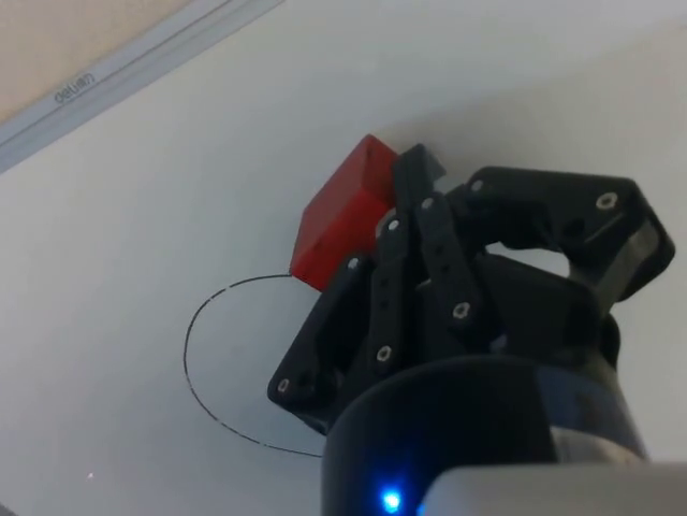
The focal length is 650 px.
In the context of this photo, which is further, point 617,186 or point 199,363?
point 199,363

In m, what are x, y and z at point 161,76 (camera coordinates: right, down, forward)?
(-0.075, -0.078, 0.267)

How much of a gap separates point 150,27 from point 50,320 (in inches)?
7.03

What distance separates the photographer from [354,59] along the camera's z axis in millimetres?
256

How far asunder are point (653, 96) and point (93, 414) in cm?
34.8

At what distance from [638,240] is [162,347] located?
27.2 centimetres

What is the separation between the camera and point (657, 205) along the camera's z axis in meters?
0.285

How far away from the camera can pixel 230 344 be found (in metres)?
0.356

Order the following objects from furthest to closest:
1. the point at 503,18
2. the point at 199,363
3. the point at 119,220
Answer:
the point at 199,363 → the point at 119,220 → the point at 503,18

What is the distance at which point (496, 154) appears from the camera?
0.275 metres

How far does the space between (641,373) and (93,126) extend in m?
0.299

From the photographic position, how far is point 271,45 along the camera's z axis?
25.5cm

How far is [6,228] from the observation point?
0.319 meters

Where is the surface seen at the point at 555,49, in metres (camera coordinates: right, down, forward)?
(0.079, -0.083, 0.249)

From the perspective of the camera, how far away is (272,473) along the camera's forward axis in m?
0.428

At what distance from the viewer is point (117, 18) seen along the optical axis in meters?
0.255

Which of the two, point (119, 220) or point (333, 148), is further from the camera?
point (119, 220)

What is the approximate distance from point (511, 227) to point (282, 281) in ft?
0.529

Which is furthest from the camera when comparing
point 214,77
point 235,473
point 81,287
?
point 235,473

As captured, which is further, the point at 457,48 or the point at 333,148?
the point at 333,148

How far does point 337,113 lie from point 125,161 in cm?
9.8

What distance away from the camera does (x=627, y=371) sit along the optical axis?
0.352 metres

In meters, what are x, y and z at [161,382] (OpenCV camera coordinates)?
(-0.106, 0.065, 0.379)
